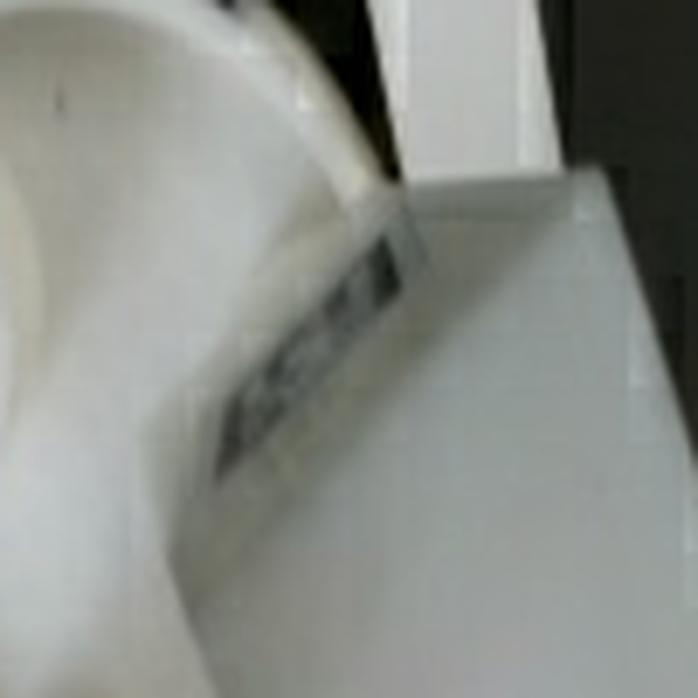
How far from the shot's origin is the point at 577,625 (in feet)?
0.270

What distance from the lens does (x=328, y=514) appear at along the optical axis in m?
0.081

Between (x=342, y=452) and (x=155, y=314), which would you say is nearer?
(x=342, y=452)

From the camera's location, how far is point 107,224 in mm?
169

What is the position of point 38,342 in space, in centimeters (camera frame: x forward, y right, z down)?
(16.9, -4.6, 0.0)

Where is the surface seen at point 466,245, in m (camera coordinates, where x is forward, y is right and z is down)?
(0.091, 0.010, -0.005)

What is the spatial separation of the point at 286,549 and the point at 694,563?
0.031 metres

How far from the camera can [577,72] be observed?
17.3 cm

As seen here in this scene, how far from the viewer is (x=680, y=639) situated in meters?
0.082

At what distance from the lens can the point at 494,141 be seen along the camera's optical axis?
0.144 m

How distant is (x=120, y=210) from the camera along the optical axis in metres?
0.169

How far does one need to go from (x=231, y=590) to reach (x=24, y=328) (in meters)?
0.089

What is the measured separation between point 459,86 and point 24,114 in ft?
0.215

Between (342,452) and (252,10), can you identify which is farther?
(252,10)

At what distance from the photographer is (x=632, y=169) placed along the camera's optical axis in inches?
6.90

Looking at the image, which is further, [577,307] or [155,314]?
[155,314]

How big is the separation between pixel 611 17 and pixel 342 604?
107mm

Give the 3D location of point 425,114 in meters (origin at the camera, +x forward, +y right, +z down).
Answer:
(0.144, 0.010, -0.017)

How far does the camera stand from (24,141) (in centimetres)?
16.8

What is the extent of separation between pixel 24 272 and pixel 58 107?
0.015 metres
